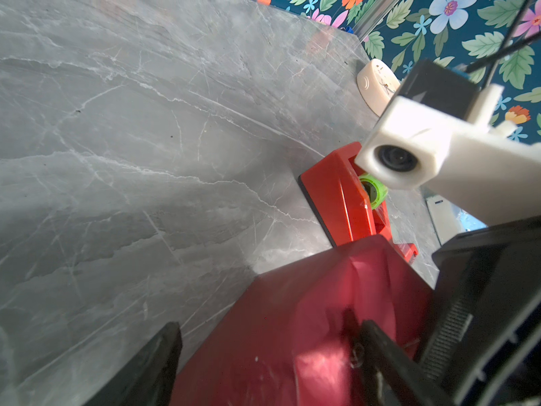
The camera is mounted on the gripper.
Prompt: From where this photo was taken, how far away is the spot at pixel (x=489, y=102)?
Response: 9.3 centimetres

Prompt: How much farther into the scene does the spot at pixel (x=237, y=48) lie than the spot at pixel (x=158, y=217)?
Response: 13.3 centimetres

Prompt: What is the depth value of the spot at pixel (x=17, y=100)?
Response: 16.6 centimetres

Prompt: I need to know: is the spot at pixel (x=268, y=197) nearer the camera than the spot at pixel (x=403, y=64) is?
Response: yes

Prompt: I'm wondering how far the spot at pixel (x=268, y=197) is from the spot at pixel (x=237, y=48).
Response: 21.4 centimetres

Prompt: From the camera, how far is the spot at pixel (x=182, y=205)?
Response: 20.4 centimetres

Prompt: How far off is the spot at pixel (x=489, y=102) from the spot at pixel (x=158, y=217)?
Response: 21.4 centimetres

